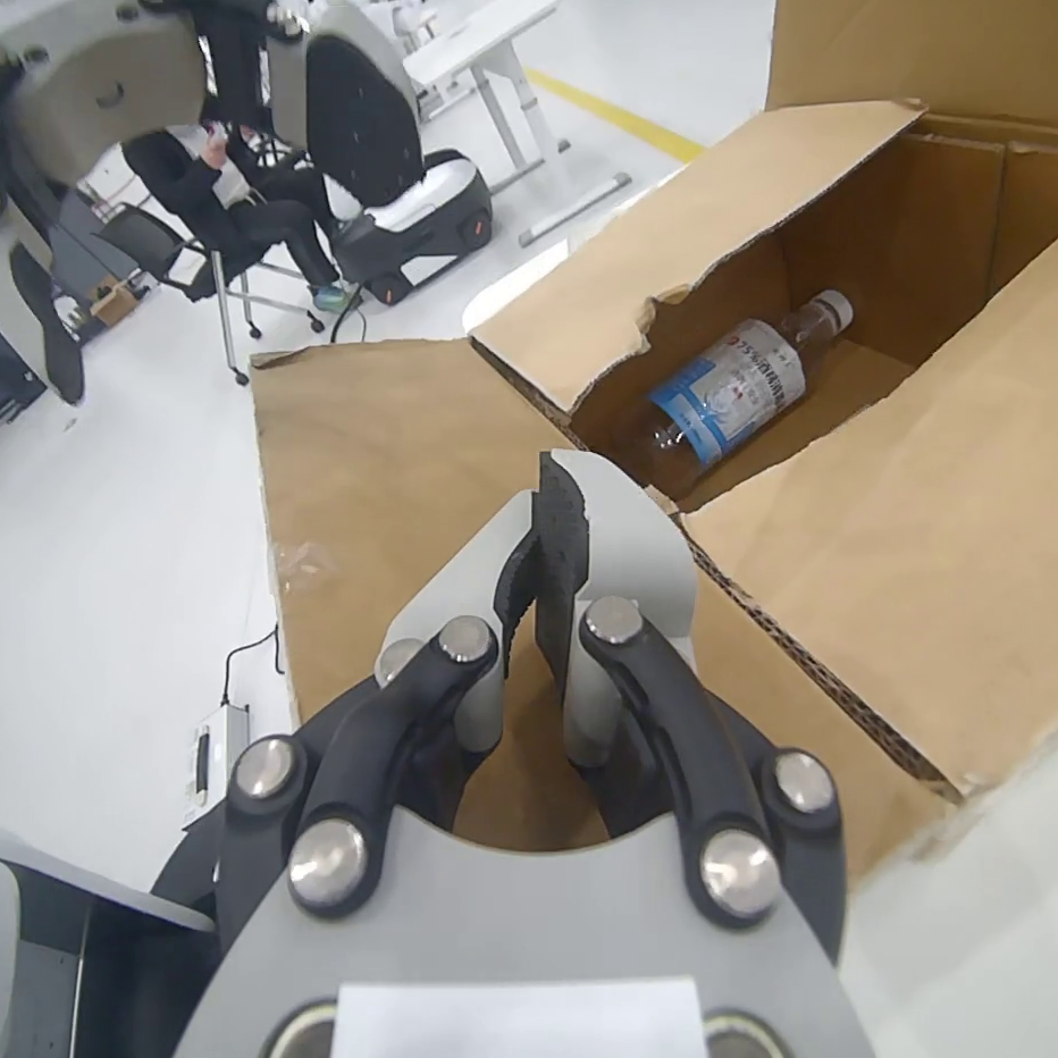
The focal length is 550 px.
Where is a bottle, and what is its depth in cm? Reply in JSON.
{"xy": [761, 367], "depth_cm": 35.2}
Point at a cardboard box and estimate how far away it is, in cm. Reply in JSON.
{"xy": [1043, 438], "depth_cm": 15.3}
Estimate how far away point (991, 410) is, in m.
0.168
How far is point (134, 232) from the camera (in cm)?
223.3
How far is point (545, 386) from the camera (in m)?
0.251
